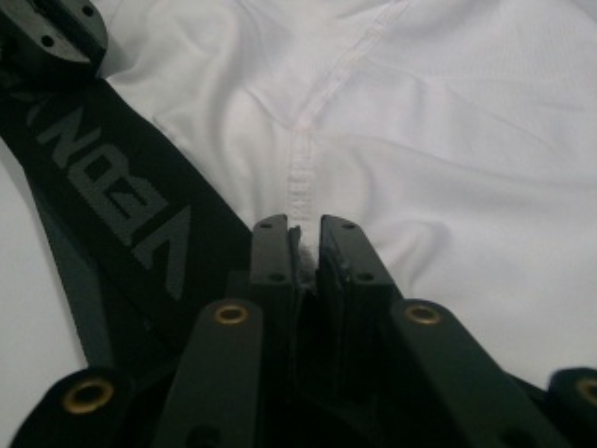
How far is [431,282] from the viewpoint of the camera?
9.9cm

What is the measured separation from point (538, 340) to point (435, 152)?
0.069 m

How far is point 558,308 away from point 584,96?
0.329ft

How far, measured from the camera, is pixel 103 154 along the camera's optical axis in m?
0.096

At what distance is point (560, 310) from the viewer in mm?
128

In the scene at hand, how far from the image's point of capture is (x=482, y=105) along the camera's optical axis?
0.539ft

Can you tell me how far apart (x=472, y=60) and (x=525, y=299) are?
0.100m

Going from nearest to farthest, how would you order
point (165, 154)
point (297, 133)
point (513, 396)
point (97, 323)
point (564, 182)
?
point (513, 396) → point (97, 323) → point (165, 154) → point (297, 133) → point (564, 182)

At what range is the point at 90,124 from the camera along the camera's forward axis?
0.104 metres

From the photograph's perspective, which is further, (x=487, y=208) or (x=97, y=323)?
(x=487, y=208)

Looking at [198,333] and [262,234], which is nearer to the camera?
[198,333]

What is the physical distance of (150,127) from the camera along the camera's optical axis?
0.351ft

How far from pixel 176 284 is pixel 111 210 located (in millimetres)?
24

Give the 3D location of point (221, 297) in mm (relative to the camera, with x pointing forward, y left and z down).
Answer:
(82, 16, 15)

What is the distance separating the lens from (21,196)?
4.30 inches

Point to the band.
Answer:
(118,224)

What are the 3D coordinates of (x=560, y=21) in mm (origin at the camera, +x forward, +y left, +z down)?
(181, -112, -87)

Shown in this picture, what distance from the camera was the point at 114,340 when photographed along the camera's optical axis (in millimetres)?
76
